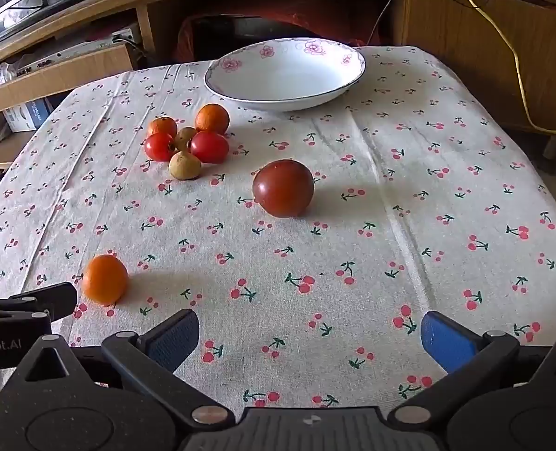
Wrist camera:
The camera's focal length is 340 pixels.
Is it the surface at <422, 155> or the white bowl seen at <285, 73> that's closer to the camera? The surface at <422, 155>.
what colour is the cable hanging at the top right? The cable at the top right is yellow.
The large dark red tomato seen at <283, 188> closer than the surface at <528, 447>? True or false? False.
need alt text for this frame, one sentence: A gripper's view of a cloth-covered table with a bowl at the back and several small round fruits or tomatoes spread out.
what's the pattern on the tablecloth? It has small red cherry-like berries with dark stems and leaves on a pale background.
